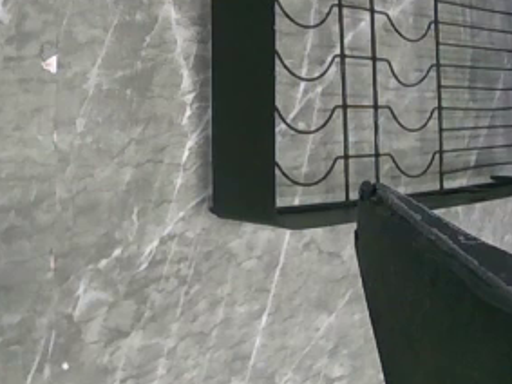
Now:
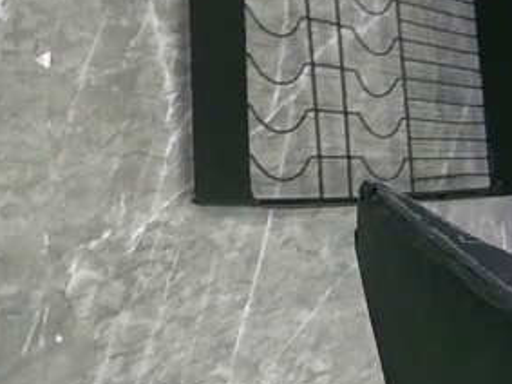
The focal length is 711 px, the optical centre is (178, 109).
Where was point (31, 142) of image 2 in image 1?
[36, 157]
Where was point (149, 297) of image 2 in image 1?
[162, 315]
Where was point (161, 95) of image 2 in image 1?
[179, 95]
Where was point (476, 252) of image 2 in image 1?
on the gripper
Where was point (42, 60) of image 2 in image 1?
[48, 65]
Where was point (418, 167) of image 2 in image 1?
[447, 159]
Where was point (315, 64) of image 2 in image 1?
[346, 55]
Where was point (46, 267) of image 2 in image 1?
[52, 291]
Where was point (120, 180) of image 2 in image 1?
[132, 192]
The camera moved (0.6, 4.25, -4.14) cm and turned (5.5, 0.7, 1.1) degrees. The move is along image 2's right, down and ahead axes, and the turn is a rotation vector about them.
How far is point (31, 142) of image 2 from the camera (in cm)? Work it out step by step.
Same point in image 1: (36, 157)
Lens distortion: small
Without the rotation = (36, 157) rotated by (-5.5, -0.7, -1.1) degrees = (27, 229)
Shift in y = 229 − 142 = 87 px
Pixels from centre = 229 − 109 = 120 px
Depth = (focal length × move down − pixels from centre × move ahead) / shift = (711 × 4.25 − 120 × (-4.14)) / 87 = (3021.75 − (-496.8)) / 87 = 3518.55 / 87 = 40.4 cm
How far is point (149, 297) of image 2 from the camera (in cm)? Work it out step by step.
Same point in image 1: (162, 315)
Lens distortion: small
Without the rotation = (162, 315) rotated by (-5.5, -0.7, -1.1) degrees = (157, 392)
Shift in y = 392 − 297 = 95 px
Pixels from centre = 392 − 109 = 283 px
Depth = (focal length × move down − pixels from centre × move ahead) / shift = (711 × 4.25 − 283 × (-4.14)) / 95 = (3021.75 − (-1171.62)) / 95 = 4193.37 / 95 = 44.1 cm
